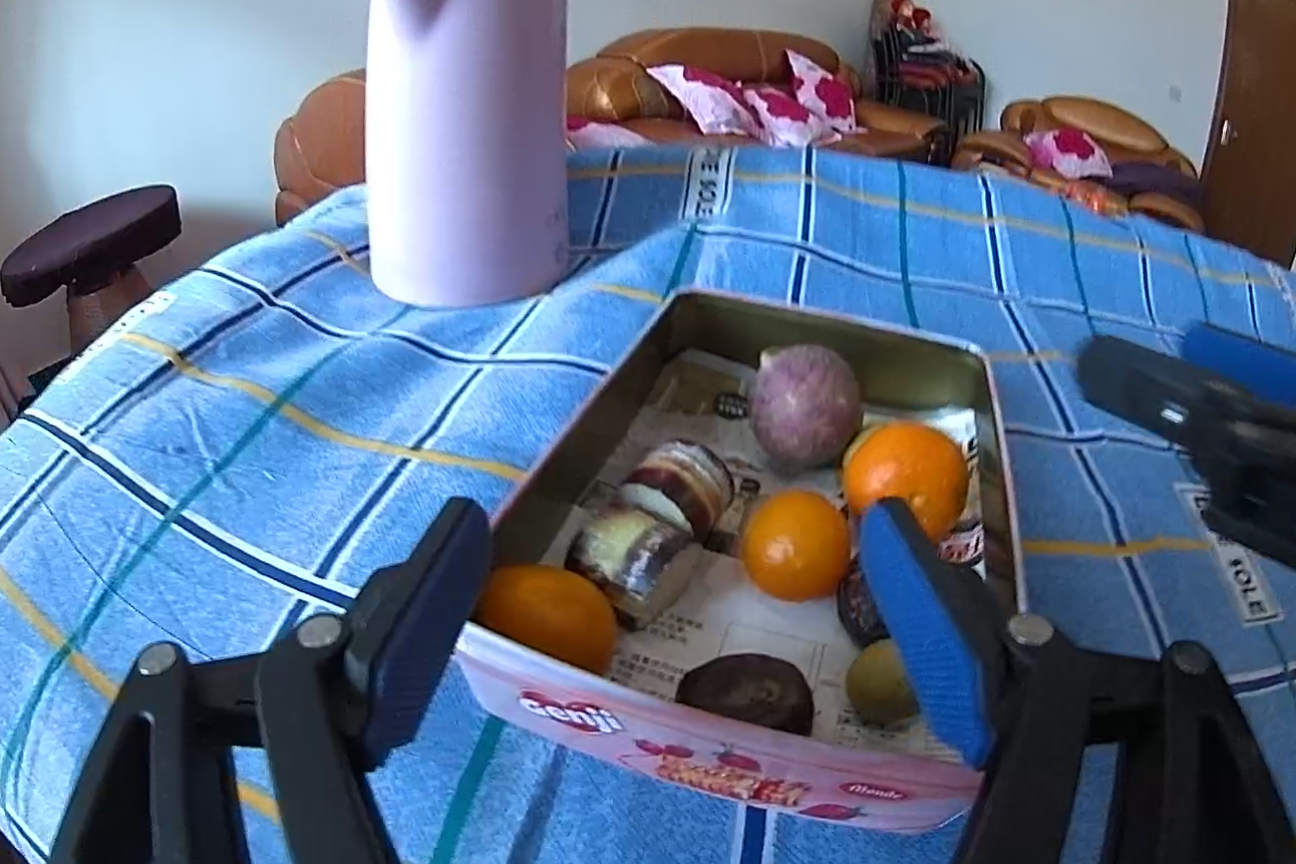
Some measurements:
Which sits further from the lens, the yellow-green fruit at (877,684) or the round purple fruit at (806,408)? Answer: round purple fruit
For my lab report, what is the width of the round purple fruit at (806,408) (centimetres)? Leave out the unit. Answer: 4.5
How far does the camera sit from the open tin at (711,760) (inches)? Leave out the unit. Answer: 4.7
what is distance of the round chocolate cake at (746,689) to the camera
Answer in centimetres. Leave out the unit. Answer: 13.9
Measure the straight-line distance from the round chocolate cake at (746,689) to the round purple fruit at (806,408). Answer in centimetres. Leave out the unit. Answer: 11.2
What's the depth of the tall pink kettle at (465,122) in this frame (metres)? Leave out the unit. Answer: 0.309
